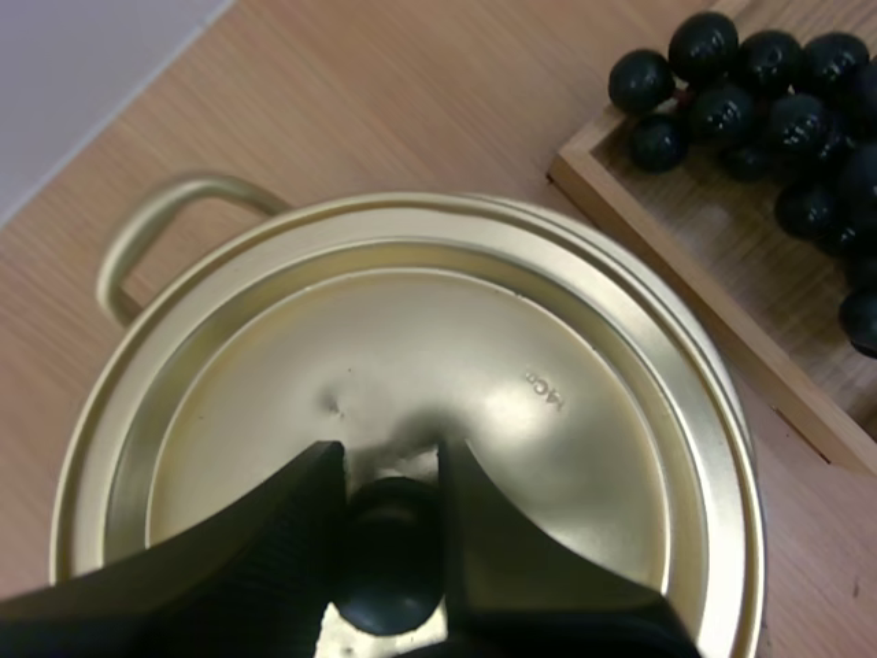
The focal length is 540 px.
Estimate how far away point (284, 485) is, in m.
0.099
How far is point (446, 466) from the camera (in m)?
0.111
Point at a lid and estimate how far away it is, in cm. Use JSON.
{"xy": [385, 325], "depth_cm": 14.4}
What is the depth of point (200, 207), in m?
0.224
